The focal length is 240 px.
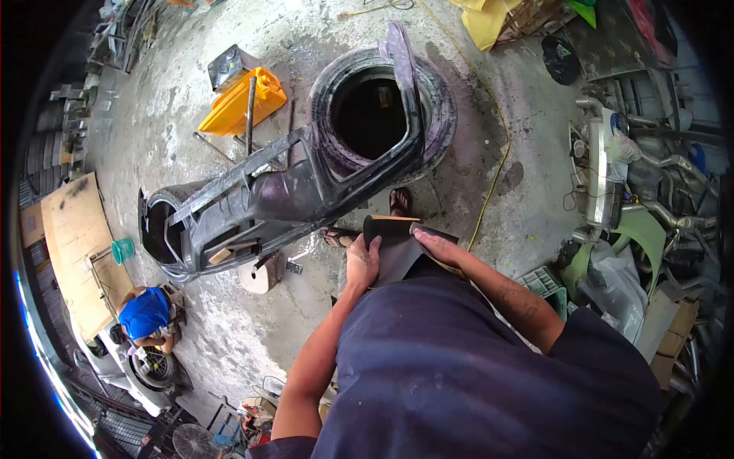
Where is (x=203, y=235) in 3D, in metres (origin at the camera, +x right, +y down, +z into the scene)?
(-0.667, 0.028, 0.717)

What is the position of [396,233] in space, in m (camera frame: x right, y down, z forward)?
(0.044, 0.013, 0.560)

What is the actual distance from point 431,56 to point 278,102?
3.145 feet

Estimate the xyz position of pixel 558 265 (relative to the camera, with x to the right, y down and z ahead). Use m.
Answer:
(1.379, 0.281, 1.384)

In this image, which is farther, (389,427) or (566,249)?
(566,249)

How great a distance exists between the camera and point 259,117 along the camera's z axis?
43.52 inches

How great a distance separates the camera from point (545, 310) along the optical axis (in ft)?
1.052

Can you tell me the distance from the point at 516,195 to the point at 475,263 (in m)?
1.171

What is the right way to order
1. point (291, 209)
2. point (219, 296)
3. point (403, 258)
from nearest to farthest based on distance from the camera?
point (403, 258)
point (291, 209)
point (219, 296)

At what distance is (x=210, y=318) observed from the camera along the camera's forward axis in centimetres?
173.3

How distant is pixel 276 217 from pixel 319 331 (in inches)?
18.43

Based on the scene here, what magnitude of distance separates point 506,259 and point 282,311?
1.684 metres

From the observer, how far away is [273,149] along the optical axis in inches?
26.72

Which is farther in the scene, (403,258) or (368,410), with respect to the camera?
(403,258)

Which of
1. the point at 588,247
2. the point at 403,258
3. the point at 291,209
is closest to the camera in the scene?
the point at 403,258

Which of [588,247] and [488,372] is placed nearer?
[488,372]

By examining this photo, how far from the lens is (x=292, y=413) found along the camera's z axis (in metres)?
0.251

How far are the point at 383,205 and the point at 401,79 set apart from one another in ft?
2.615

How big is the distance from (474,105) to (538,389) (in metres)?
1.454

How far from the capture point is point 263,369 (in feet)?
6.053

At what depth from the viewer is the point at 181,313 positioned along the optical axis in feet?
5.635

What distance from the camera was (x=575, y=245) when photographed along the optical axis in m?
1.340

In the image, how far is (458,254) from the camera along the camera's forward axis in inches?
18.40
